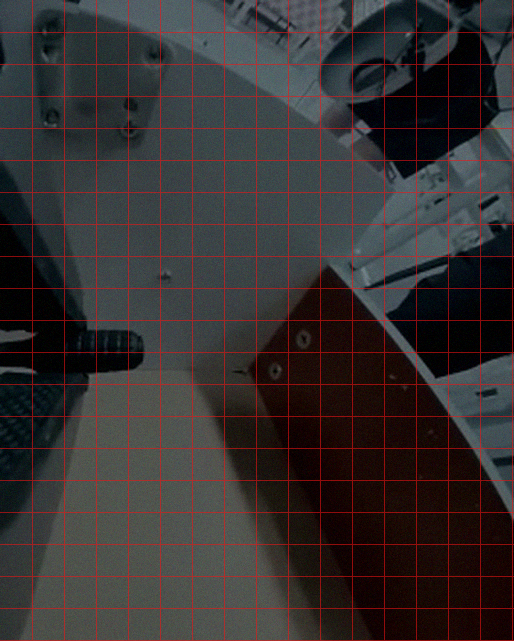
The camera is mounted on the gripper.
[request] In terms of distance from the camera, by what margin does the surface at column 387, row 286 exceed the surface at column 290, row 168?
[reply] Roughly 1253 millimetres
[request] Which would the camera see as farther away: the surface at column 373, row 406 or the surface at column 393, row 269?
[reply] The surface at column 393, row 269
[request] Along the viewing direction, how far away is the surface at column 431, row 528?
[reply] Roughly 107 millimetres
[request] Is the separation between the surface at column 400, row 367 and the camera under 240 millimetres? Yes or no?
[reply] Yes
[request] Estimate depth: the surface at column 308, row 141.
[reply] Roughly 127 millimetres
